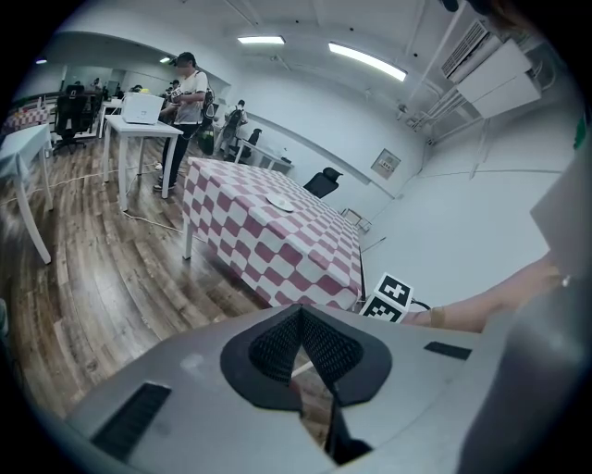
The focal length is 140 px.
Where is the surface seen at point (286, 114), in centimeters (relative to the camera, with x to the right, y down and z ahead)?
(-31.4, -295.7, 273.1)

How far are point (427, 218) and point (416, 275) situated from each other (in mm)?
860

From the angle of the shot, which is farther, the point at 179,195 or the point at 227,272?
the point at 179,195

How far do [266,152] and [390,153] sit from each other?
266.8cm

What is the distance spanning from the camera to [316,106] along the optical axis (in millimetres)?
2498

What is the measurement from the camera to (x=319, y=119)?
102.43 inches

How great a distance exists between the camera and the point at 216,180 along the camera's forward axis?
524mm

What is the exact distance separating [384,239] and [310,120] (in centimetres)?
300.5

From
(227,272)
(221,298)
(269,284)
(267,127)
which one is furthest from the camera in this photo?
(267,127)

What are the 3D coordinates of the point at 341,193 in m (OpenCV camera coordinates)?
(0.981, -1.016, 3.085)

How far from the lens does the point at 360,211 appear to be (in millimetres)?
3091

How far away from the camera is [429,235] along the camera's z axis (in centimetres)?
125.7

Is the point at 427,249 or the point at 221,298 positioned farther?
the point at 427,249

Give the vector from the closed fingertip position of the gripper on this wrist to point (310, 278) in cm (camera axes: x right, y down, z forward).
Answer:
(3.2, 9.5, 38.2)

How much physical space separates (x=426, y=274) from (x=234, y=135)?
4.584 meters

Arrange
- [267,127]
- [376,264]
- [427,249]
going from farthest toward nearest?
1. [267,127]
2. [376,264]
3. [427,249]

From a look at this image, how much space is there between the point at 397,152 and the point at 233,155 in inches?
155.64

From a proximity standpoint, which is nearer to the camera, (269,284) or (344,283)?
(344,283)

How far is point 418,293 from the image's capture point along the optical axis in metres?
0.985

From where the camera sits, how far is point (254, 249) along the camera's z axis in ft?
1.783

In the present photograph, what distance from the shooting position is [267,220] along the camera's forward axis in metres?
0.493

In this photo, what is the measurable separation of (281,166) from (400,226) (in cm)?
286.7

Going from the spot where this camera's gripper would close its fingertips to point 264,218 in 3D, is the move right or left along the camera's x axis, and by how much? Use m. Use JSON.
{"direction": "left", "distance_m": 0.134}

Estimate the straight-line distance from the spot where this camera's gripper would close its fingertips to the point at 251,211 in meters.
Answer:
0.452

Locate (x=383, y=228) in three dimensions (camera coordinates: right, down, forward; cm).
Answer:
(168.0, -17.5, 255.6)

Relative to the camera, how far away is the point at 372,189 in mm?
2848

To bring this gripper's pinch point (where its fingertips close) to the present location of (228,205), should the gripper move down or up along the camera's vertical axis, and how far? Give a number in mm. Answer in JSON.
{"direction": "up", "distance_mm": 179}
